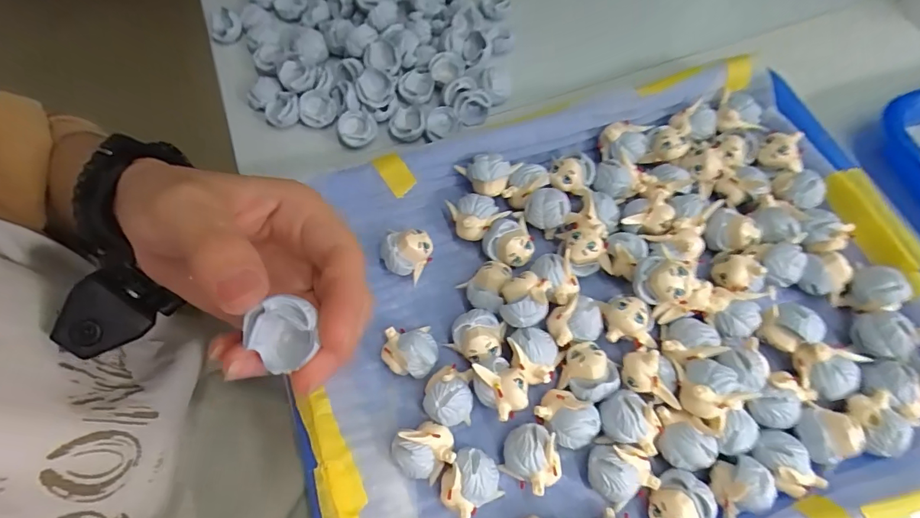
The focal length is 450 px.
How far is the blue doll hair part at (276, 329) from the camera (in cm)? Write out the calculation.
Edges: (280, 294), (280, 374)
Actual size ≈ 2.5 cm
Size in pixels = 374 - 294 = 80 px
Depth = focal length * actual size / size in pixels = 450 * 2.5 / 80 = 14.1 cm
